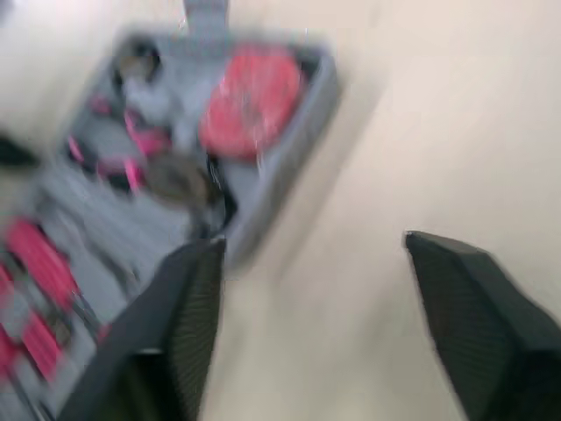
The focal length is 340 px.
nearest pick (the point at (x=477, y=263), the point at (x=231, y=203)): point at (x=477, y=263)
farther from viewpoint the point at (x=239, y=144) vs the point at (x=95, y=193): point at (x=95, y=193)
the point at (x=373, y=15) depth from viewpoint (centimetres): 16.8
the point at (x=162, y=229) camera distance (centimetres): 17.2
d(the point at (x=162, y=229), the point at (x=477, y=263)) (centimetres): 14.3
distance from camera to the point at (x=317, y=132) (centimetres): 15.7
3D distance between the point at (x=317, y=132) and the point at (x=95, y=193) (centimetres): 14.1
